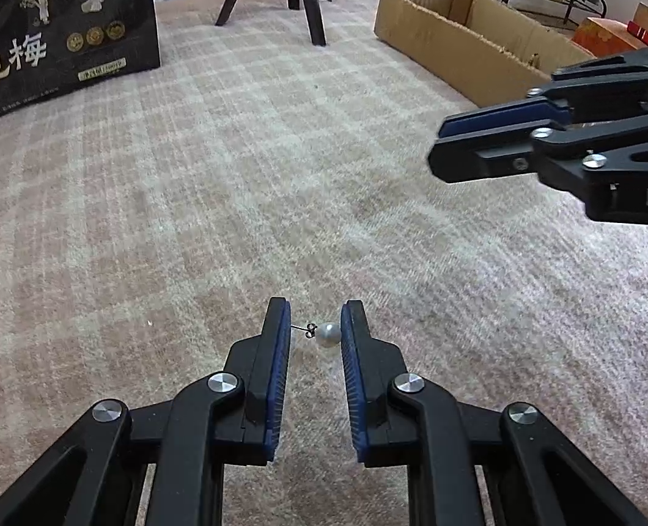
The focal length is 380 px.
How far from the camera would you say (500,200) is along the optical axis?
220 millimetres

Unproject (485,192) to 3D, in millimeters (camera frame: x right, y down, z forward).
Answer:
(104, -43, 224)

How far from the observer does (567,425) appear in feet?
0.46

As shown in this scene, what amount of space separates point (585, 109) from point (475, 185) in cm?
10.5

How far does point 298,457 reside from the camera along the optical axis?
0.13 m

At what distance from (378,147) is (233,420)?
20.3 centimetres

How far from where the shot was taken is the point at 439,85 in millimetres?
304

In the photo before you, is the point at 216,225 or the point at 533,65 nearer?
the point at 216,225

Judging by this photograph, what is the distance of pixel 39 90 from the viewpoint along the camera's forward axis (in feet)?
0.78

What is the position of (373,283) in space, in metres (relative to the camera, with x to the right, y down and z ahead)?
(0.023, 0.010, 0.176)

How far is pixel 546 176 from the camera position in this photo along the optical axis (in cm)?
10.5

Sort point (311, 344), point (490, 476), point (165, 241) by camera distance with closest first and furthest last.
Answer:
1. point (490, 476)
2. point (311, 344)
3. point (165, 241)

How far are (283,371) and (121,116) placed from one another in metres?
0.24

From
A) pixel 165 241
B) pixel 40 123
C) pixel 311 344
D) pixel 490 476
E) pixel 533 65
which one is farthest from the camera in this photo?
pixel 533 65

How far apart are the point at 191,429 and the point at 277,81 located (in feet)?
0.92

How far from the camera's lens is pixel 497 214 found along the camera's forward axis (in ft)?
0.70

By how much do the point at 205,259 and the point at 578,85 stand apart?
0.19 m

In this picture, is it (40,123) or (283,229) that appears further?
(40,123)

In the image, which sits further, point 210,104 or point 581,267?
point 210,104

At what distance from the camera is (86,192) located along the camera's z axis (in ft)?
0.62

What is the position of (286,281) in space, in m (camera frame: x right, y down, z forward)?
(-0.017, 0.009, 0.173)

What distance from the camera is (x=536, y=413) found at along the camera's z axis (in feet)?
0.23

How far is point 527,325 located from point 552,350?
2.0cm
